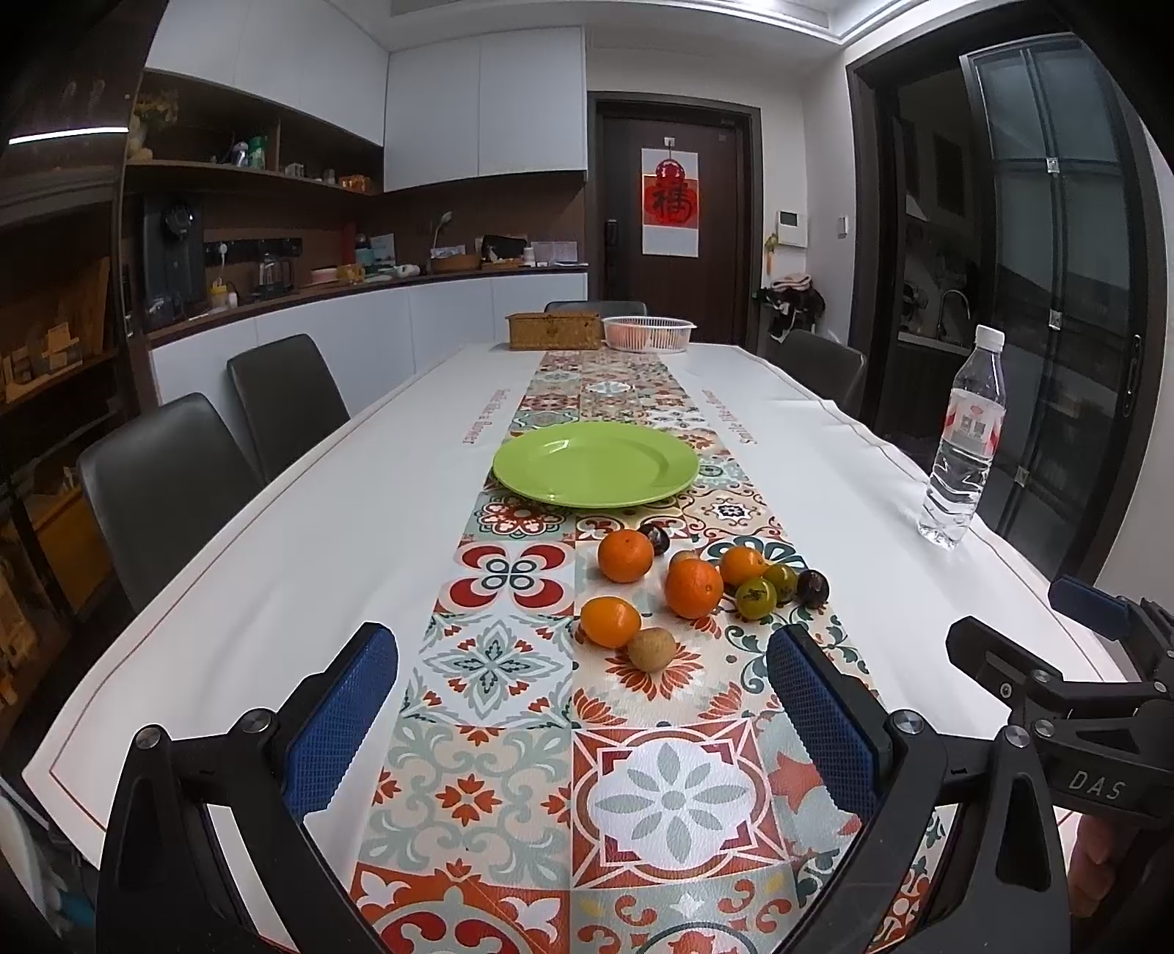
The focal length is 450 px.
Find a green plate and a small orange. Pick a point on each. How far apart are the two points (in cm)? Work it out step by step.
Green plate: pixel (601, 465), depth ≈ 50.7 cm
Small orange: pixel (625, 555), depth ≈ 31.8 cm
Offset in the image plane ≈ 7.8 cm
Depth offset = 50.7 - 31.8 = 18.9 cm
Total distance = sqrt(offset in the image plane^2 + depth offset^2) = sqrt(7.8^2 + 18.9^2) = 20.4 cm
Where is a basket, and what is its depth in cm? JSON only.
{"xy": [662, 336], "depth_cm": 116.9}
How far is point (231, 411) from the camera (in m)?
0.868
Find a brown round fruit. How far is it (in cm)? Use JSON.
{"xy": [654, 647], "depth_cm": 24.5}
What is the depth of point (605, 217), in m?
2.227
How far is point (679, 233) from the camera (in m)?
2.255
